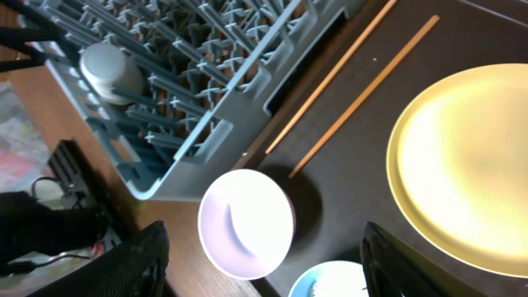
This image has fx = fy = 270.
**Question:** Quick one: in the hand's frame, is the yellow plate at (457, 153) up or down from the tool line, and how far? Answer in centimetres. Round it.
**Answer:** The gripper's vertical error to the yellow plate at (457, 153), expressed in its own frame, is 4 centimetres down.

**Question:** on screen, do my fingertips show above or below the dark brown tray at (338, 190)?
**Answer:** The fingertips appear below the dark brown tray at (338, 190) in the image.

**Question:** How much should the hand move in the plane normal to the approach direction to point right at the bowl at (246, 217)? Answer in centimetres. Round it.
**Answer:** To line the gripper up with the bowl at (246, 217) in its own frame, it should move 2 centimetres left and 15 centimetres down.

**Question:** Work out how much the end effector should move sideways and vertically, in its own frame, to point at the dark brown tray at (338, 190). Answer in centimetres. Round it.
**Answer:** It's 9 centimetres right and 10 centimetres down in the gripper's frame.

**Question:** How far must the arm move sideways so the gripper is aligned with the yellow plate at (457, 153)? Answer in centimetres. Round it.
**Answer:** My estimate is 19 centimetres right.

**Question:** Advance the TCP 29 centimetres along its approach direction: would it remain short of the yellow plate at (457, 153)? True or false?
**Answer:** False.

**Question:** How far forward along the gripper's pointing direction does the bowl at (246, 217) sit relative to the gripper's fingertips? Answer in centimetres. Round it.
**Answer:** 20 centimetres.

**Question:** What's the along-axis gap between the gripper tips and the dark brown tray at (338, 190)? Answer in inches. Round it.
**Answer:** 7 inches forward.

